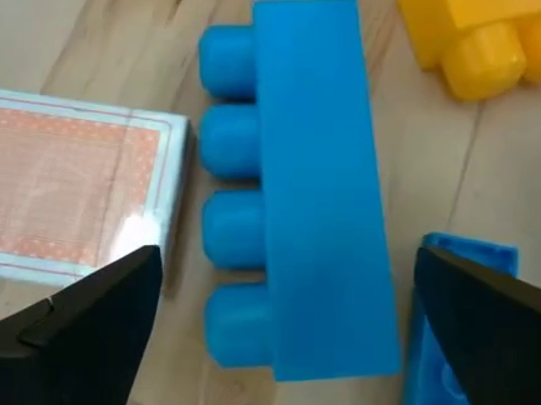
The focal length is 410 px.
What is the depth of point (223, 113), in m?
0.14
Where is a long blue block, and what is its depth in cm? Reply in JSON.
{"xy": [311, 180], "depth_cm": 13.2}
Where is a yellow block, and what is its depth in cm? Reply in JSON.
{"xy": [505, 24], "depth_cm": 14.8}
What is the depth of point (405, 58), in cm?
17.5
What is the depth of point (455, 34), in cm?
14.8
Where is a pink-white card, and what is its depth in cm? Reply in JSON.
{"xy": [43, 180], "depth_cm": 14.0}
